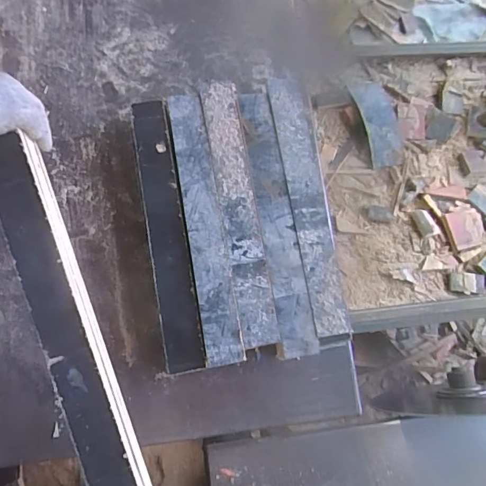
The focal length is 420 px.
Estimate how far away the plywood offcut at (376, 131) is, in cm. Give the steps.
Endpoints: (365, 81), (392, 166)
Actual span ≈ 15.9 cm
Span in the image = √((392 − 365)² + (166 − 81)²) = 89 px
Distance = focal length × actual span / span in the image = 420 × 15.9 / 89 = 75.0 cm
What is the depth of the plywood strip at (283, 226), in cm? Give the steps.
Endpoints: (258, 92), (300, 357)
Actual span ≈ 36.5 cm
Span in the image = √((300 − 258)² + (357 − 92)²) = 268 px
Distance = focal length × actual span / span in the image = 420 × 36.5 / 268 = 57.2 cm
